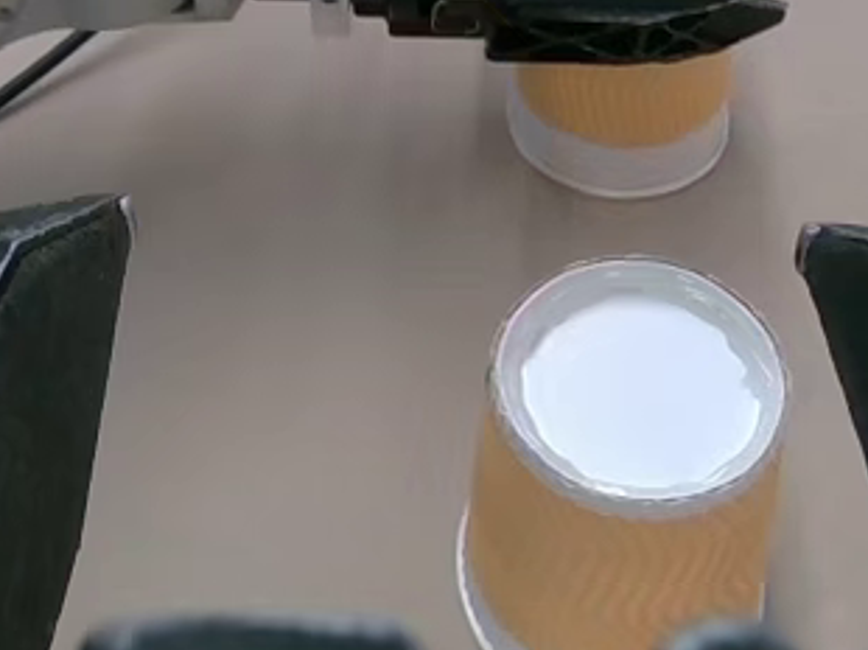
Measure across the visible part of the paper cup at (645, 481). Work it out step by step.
Real size ≈ 5.4 cm
Endpoints: (481, 452), (773, 504)
Size in the image = √((773 - 481)² + (504 - 452)²) = 297 px
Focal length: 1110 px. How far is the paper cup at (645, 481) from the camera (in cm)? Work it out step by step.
Distance = focal length · real size / size in the image = 1110 · 5.4 / 297 = 20.2 cm
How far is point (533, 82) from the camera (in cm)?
32.5
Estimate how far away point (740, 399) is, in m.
0.198
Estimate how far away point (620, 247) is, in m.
0.324
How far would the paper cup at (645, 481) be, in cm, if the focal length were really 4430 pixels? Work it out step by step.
Distance = focal length · real size / size in the image = 4430 · 5.4 / 297 = 80.5 cm
